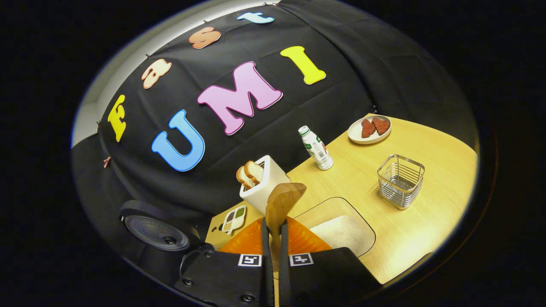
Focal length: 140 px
Q: Can you tell how much farther the camera is from pixel column 164, row 97 than from pixel column 344, row 212 in cm? Leave out the unit.
A: 22.0
Q: Can you tell how much farther the camera is from pixel column 207, row 228 than from pixel column 173, row 119 in cm? Leave out the unit.
A: 16.4
Q: What is the Euclidean distance between pixel column 344, row 212 and pixel column 196, row 182 in cm? Leave out the unit.
A: 74.0
Q: How far into the scene is pixel column 291, row 160, counting from the camera in cm? Leave out the unit.
A: 73.8
Q: Give the depth of pixel column 225, row 190 relative to the camera. Report lengths in cm. Leave out the unit.
A: 73.0
Q: Pixel column 225, row 190 and pixel column 291, row 160: distance in cm? Leave out the unit.
A: 42.0
Q: From this vantage point, how far off is pixel column 196, row 182 in cm? Leave out the unit.
A: 68.5
